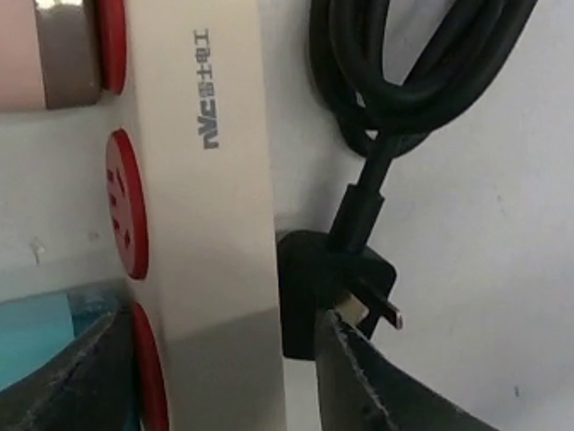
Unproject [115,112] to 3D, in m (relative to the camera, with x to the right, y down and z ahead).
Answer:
(-0.042, -0.025, 0.161)

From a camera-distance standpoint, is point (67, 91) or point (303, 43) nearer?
point (67, 91)

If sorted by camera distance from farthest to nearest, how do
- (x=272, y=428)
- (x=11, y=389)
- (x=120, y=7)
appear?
(x=272, y=428) > (x=120, y=7) > (x=11, y=389)

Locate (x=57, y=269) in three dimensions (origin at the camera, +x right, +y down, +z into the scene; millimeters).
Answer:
(-63, 15, 179)

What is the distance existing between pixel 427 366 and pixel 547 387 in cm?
6.1

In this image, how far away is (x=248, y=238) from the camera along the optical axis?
0.156m

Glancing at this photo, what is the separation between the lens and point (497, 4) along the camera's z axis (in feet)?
0.616

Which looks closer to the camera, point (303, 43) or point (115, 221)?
point (115, 221)

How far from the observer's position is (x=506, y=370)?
25.6cm

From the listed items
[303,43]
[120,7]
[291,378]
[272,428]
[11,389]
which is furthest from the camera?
[291,378]

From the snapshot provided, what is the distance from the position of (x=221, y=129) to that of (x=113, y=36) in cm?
3.0

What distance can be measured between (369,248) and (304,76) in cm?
5.6

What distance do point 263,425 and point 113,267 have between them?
0.060m

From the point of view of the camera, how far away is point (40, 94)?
144 millimetres

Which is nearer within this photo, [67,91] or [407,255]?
[67,91]

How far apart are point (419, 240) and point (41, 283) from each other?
122mm

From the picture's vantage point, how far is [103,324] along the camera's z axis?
0.437 feet

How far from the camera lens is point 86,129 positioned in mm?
176

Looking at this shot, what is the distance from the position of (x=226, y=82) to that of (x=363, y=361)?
7.0 cm

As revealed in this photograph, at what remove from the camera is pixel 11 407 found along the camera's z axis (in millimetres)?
91

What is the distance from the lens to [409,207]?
224 millimetres

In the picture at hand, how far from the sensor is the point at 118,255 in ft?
0.608

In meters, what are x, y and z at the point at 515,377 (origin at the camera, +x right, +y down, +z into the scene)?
(0.087, 0.062, 0.258)
